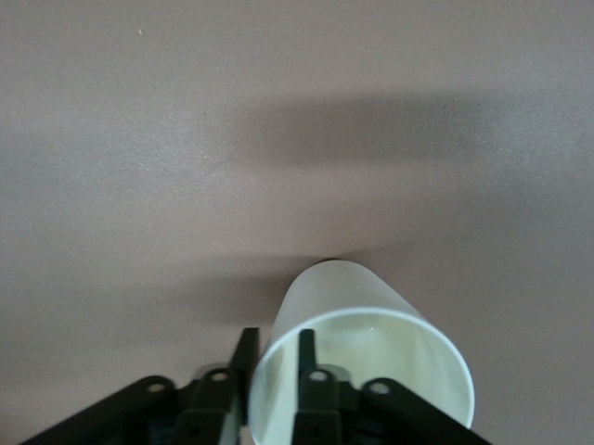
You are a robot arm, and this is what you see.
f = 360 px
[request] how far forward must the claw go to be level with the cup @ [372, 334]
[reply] Roughly 3.6 cm.
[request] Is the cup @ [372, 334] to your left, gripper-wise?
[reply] No.
